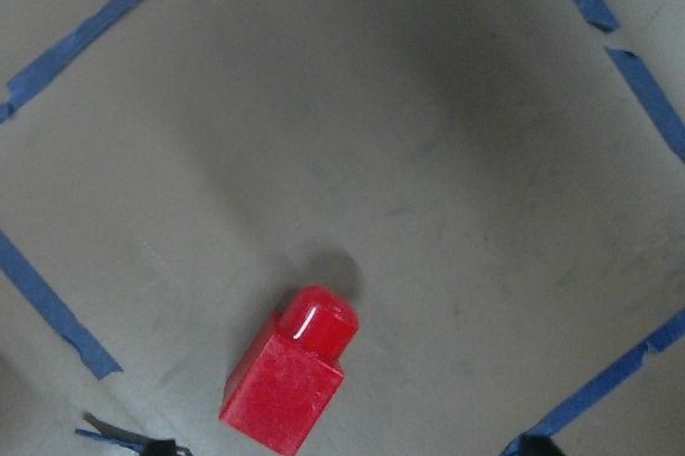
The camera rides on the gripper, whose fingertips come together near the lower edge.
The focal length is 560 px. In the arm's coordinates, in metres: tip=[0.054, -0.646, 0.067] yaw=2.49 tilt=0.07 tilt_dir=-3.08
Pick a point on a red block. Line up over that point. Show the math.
Red block: at (290, 379)
Spot straight below the gripper: (331, 403)
Error right in the picture ≈ -0.014 m
Error up in the picture ≈ 0.010 m
Picture right, in the arm's axes = (cos(yaw), sin(yaw)) = (cos(2.49), sin(2.49)) = (-0.795, 0.606)
Picture up, in the arm's axes = (-sin(yaw), cos(yaw)) = (-0.606, -0.795)
Move = error right × picture right + error up × picture up = -0.014 × (-0.795, 0.606) + 0.010 × (-0.606, -0.795) = (0.005, -0.016) m
Goal = tip + move = (0.054, -0.646) + (0.005, -0.016) = (0.059, -0.662) m
Length of the move = √(0.005² + (-0.016)²) = 0.017 m
Lined up already (within 0.02 m)? 0.017 < 0.02, so yes
